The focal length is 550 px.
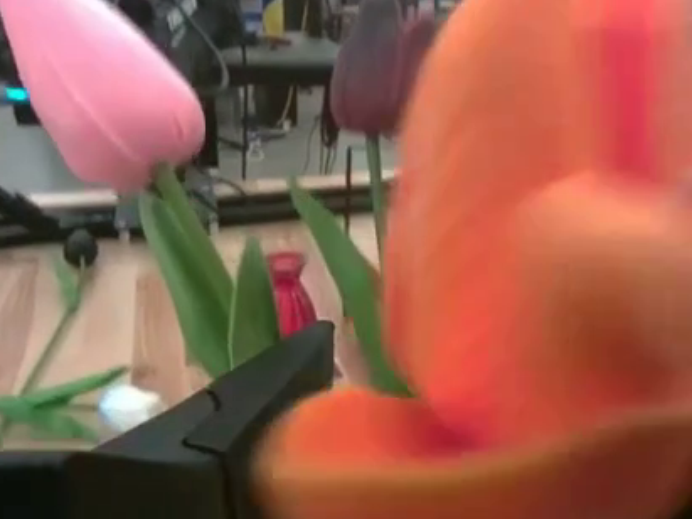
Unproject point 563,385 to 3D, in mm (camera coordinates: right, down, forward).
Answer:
(25, 14, 60)

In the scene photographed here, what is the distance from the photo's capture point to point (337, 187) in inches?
33.36

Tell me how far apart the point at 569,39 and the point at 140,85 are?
3.45 inches

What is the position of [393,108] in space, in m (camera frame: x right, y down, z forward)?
(0.015, -0.046, 0.166)

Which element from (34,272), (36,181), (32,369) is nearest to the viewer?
(32,369)

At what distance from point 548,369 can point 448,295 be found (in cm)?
1.4

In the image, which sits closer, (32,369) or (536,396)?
(536,396)

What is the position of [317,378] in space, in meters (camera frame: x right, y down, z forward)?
(-0.004, 0.020, 0.093)

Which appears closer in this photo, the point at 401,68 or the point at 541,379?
the point at 541,379

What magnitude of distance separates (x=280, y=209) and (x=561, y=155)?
73.1 centimetres

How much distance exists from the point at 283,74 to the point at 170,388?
90.3 centimetres

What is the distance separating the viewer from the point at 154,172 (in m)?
0.12

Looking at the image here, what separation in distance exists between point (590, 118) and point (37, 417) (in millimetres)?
479

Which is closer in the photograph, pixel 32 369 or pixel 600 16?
pixel 600 16

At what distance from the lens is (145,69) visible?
11.7 cm

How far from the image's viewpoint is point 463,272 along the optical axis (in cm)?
6.4

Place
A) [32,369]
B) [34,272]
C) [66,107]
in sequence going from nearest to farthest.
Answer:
1. [66,107]
2. [32,369]
3. [34,272]

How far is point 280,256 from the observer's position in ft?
1.48

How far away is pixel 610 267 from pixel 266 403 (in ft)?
0.15

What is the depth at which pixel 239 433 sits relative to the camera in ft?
0.21

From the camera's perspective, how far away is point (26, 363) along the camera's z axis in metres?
0.51

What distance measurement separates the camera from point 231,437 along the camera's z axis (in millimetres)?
64

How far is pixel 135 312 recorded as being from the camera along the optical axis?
0.58 metres
